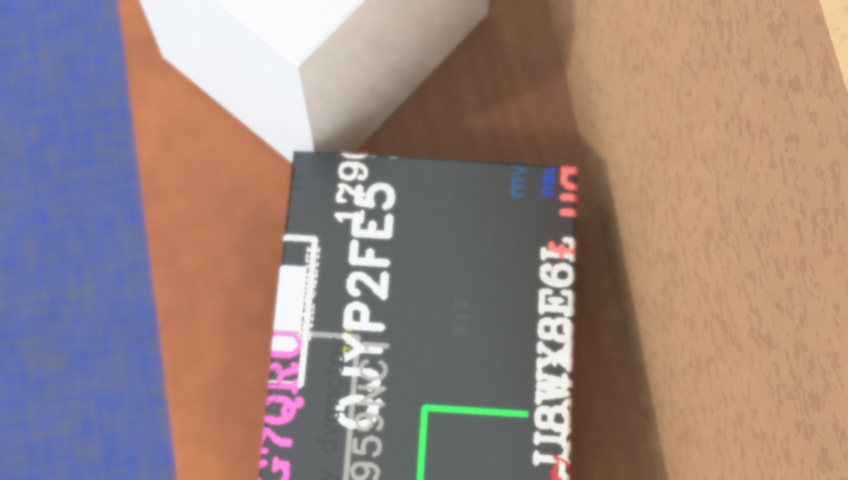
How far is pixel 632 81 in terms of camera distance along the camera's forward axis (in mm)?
277

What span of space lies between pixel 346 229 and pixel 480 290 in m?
0.035

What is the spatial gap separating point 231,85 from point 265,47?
4.7 cm

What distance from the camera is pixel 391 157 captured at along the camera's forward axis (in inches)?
12.26

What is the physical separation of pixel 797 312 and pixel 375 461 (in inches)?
4.73

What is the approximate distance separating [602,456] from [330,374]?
7.4 centimetres

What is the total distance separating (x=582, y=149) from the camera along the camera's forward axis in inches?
13.59

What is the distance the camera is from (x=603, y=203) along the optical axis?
32.9cm

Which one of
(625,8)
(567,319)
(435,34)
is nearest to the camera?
(625,8)

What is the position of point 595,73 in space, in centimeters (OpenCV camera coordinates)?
(4.2, -4.1, 31.4)

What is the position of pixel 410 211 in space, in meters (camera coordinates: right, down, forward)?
(-0.003, -0.007, 0.307)

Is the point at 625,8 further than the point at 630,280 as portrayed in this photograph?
No

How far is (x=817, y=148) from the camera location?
0.580ft

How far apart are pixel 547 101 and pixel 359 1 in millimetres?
86

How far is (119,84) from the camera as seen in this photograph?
3.710 feet

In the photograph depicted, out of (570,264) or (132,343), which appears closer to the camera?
(570,264)

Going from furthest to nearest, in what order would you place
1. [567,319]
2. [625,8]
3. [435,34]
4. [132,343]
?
[132,343] > [435,34] > [567,319] > [625,8]

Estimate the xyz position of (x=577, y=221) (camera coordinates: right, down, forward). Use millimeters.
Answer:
(40, -5, 338)

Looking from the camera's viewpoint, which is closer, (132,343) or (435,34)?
(435,34)

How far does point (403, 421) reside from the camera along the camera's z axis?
0.290 meters

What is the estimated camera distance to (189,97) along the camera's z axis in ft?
1.150

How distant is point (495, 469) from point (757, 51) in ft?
0.414

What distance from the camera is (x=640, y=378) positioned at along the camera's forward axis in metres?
0.317
